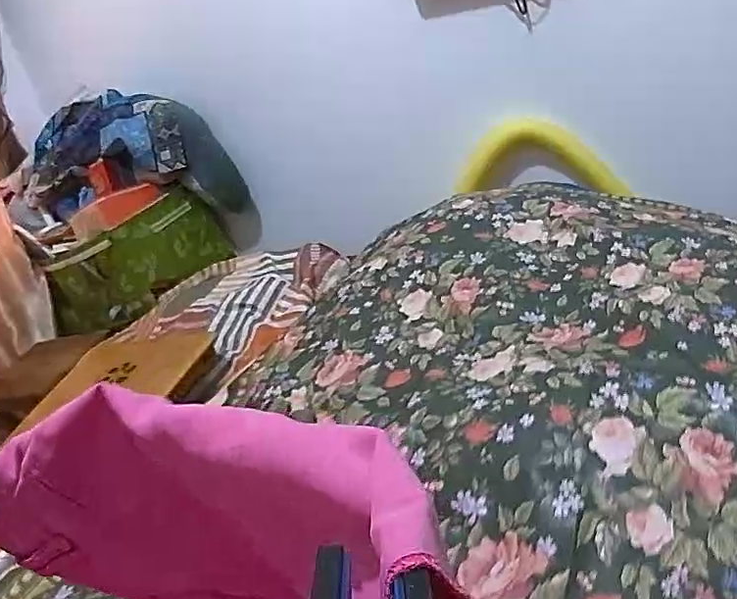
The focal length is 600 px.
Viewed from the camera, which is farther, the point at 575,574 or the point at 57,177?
the point at 57,177

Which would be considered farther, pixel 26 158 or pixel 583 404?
pixel 26 158

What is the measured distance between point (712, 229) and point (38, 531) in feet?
2.41

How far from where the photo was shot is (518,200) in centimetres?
83.8

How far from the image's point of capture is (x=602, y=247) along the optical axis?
2.235ft

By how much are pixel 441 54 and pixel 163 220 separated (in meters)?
0.93

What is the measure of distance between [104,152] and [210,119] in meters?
0.35

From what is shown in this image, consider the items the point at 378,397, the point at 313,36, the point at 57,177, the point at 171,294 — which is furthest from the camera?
the point at 57,177

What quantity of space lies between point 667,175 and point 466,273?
3.220 feet

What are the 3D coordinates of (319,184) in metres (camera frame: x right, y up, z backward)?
(-0.145, 0.352, -1.827)

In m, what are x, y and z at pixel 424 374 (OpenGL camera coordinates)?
(0.054, -0.072, -0.582)

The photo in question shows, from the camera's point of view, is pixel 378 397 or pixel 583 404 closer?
pixel 583 404

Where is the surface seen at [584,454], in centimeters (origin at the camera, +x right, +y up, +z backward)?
(15.5, -10.6, -40.2)

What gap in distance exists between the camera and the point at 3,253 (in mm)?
1725

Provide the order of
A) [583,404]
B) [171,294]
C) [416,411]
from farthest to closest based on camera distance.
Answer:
[171,294] → [416,411] → [583,404]

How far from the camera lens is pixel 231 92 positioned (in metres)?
1.76

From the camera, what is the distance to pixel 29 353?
4.791 feet

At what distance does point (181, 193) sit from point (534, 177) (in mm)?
1050

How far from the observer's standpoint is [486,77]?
4.851 feet

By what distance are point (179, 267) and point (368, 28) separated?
0.88 meters

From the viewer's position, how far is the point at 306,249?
121.1cm

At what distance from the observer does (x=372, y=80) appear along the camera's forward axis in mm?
1595

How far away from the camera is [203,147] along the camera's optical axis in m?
1.77
